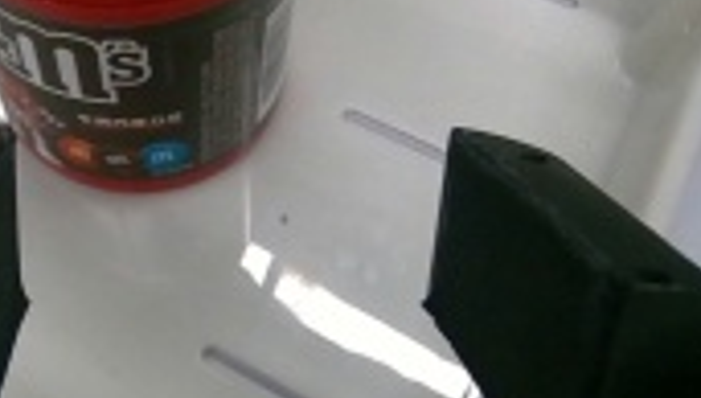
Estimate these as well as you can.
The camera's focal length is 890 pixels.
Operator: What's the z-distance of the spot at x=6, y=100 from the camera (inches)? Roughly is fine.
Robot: 7
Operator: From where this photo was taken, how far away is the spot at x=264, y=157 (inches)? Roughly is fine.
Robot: 8
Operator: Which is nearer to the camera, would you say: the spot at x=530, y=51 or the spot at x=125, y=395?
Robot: spot at x=125, y=395
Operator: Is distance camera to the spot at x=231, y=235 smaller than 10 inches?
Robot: yes
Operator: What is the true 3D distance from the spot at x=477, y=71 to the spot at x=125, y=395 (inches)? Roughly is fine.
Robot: 4
